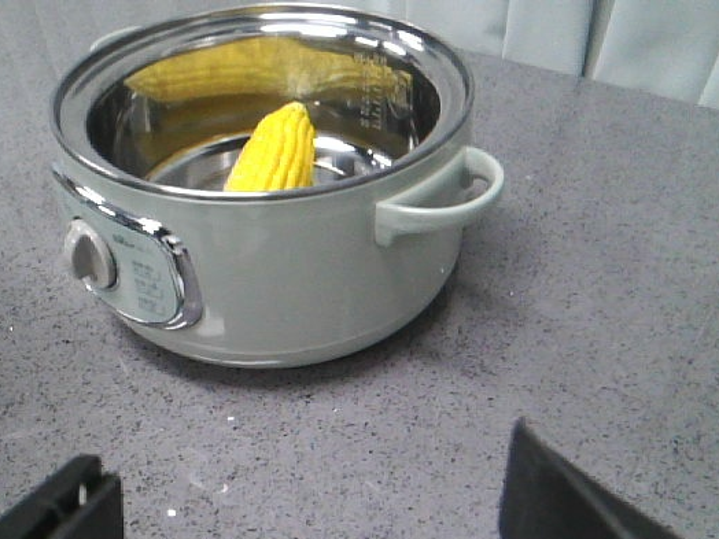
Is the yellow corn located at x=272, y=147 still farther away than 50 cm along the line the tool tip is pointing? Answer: No
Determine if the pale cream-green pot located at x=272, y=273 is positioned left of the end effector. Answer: Yes
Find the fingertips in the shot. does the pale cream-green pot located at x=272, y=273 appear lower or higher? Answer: Higher
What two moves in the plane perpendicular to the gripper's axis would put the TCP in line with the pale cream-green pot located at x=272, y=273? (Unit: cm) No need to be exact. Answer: Left 2 cm, down 3 cm
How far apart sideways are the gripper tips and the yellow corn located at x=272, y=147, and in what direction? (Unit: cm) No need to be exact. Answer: Left 2 cm
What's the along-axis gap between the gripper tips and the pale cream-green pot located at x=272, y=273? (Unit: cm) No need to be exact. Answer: Approx. 22 cm
